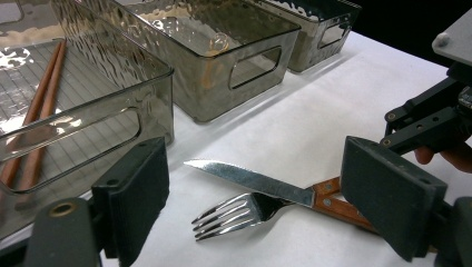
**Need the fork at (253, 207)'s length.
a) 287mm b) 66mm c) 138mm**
b

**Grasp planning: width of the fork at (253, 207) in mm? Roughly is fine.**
22mm

